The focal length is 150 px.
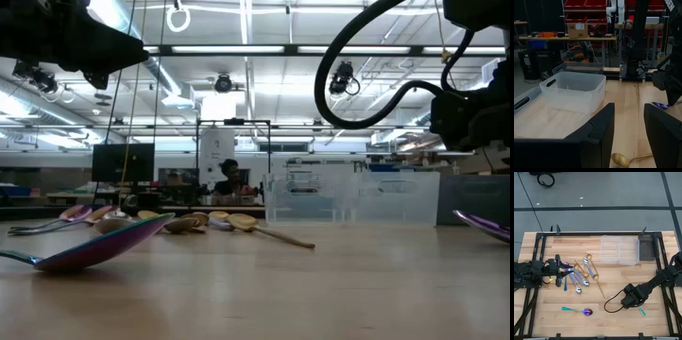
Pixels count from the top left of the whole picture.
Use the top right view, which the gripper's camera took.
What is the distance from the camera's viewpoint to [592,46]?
10.947 ft

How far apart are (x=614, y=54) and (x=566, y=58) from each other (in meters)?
1.296

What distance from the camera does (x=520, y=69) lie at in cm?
360.7

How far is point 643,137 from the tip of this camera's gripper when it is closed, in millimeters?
304

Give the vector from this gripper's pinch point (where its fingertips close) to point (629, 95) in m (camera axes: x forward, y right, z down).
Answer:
(0.473, 0.097, 0.025)

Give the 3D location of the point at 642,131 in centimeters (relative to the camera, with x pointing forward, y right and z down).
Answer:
(39.5, 11.9, 12.7)

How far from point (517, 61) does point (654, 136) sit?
4.592 m

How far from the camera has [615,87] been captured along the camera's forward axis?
25.73 inches

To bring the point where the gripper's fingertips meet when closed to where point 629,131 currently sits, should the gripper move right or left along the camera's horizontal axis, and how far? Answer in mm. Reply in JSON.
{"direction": "right", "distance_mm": 61}

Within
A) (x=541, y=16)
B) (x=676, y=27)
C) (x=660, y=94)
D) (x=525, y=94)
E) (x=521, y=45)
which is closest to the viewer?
(x=676, y=27)

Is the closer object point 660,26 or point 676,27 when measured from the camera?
point 676,27

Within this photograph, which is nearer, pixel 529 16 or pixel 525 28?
pixel 525 28

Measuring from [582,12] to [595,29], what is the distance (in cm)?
94.7

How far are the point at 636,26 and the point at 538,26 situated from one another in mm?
4456

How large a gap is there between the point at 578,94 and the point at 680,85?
0.981ft

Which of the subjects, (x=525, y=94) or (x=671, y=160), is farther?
(x=525, y=94)

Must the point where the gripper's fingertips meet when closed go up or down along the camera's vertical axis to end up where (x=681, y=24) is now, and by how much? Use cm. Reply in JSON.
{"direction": "up", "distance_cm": 17.7}

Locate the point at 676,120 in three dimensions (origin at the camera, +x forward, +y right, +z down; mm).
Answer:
(72, 40, 19)

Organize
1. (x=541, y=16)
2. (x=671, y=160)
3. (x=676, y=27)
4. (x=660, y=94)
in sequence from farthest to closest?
(x=541, y=16) → (x=660, y=94) → (x=676, y=27) → (x=671, y=160)

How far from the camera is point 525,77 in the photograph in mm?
3073

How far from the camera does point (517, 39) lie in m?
3.554

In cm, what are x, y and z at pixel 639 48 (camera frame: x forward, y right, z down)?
(62.9, 17.7, -15.1)

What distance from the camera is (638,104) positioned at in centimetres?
51.9

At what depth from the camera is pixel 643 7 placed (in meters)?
0.542

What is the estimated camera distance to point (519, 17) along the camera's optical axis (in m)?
4.428

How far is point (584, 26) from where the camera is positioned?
2.624 meters

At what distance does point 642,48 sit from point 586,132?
2.047 ft
